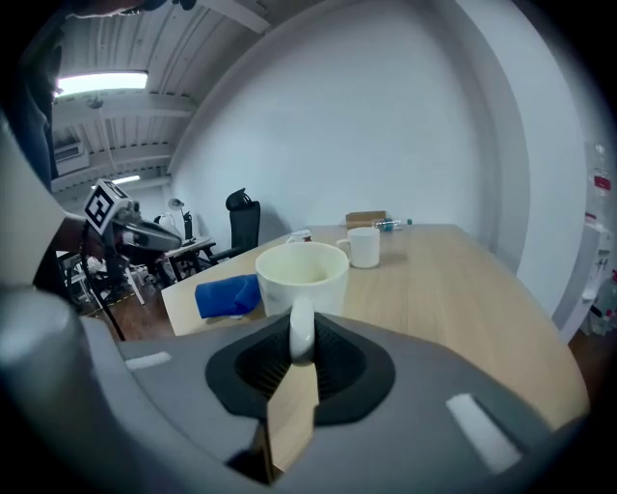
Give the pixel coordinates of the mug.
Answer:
[301,274]

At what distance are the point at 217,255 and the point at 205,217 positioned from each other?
183.0 centimetres

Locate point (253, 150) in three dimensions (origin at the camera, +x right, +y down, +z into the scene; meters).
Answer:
(-0.509, -0.860, 1.182)

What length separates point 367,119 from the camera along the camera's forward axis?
66.5 cm

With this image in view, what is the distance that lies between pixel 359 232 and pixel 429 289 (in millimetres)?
223

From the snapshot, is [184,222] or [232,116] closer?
[232,116]

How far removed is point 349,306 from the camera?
0.257 metres

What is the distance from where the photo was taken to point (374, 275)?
1.108 feet

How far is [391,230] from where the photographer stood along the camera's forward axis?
2.215 feet

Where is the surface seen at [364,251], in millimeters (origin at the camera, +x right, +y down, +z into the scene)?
(150, 22, 365)

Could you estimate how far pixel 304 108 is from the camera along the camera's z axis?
819 mm

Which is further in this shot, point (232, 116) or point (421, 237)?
point (232, 116)

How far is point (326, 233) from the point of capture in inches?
32.02

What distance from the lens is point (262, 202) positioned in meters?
1.319

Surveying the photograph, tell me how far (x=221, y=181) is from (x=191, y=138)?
1.388 metres

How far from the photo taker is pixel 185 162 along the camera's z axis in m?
2.095

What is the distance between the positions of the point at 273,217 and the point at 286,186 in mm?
323

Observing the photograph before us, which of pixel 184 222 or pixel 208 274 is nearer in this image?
pixel 208 274
